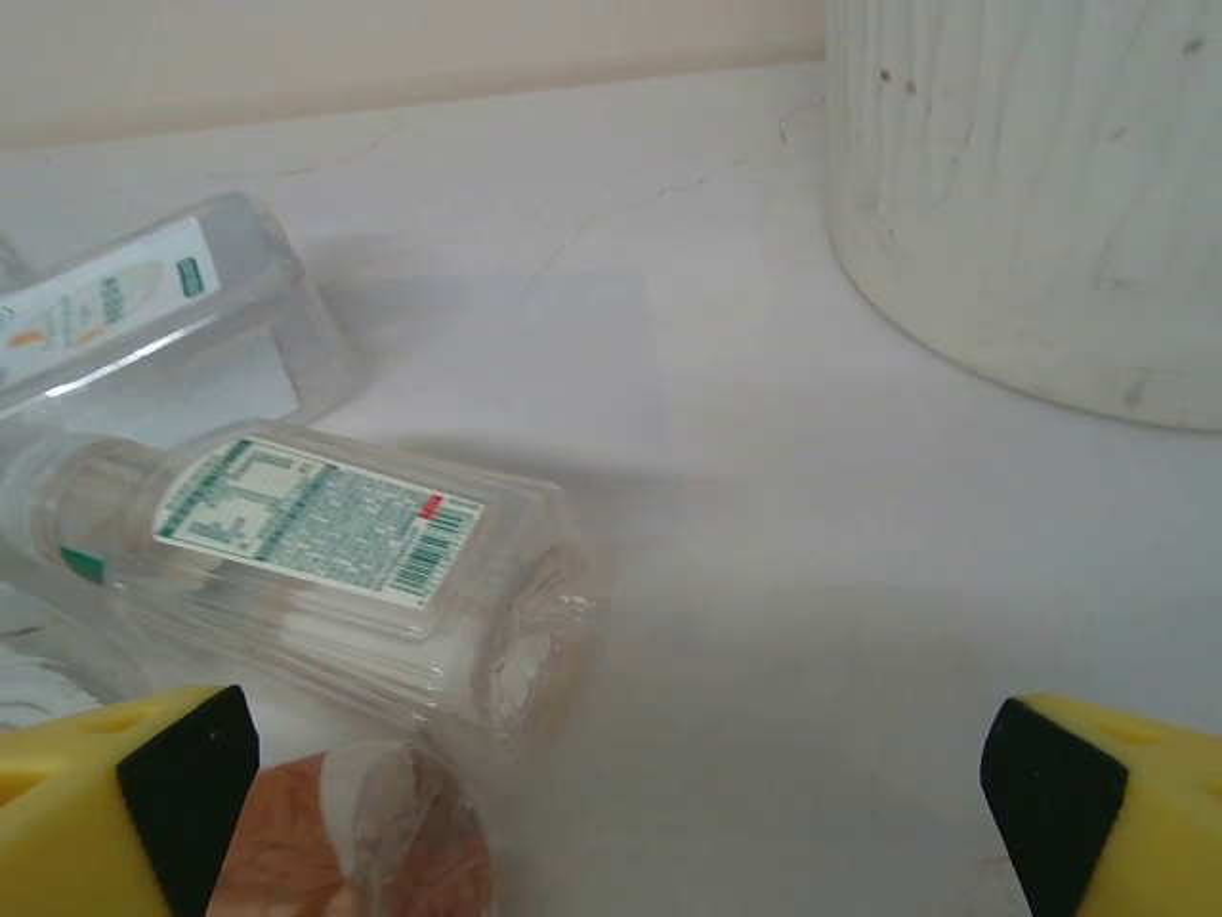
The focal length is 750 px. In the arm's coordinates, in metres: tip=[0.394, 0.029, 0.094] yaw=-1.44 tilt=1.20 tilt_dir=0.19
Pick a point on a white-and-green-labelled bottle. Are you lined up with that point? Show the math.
White-and-green-labelled bottle: pixel (327, 554)
Going straight down, the gripper lands at: (674, 881)
Gap right in the picture ≈ -0.062 m
Gap up in the picture ≈ 0.048 m
Picture right, in the arm's axes = (cos(yaw), sin(yaw)) = (cos(-1.44), sin(-1.44)) = (0.130, -0.991)
Picture up, in the arm's axes = (-sin(yaw), cos(yaw)) = (0.991, 0.130)
Move = gap right × picture right + gap up × picture up = -0.062 × (0.130, -0.991) + 0.048 × (0.991, 0.130) = (0.040, 0.068) m
Target = tip + move = (0.394, 0.029) + (0.040, 0.068) = (0.434, 0.097) m
Length of the move = √(0.040² + 0.068²) = 0.079 m
Lined up (within 0.02 m)? 0.079 ≥ 0.02, so no
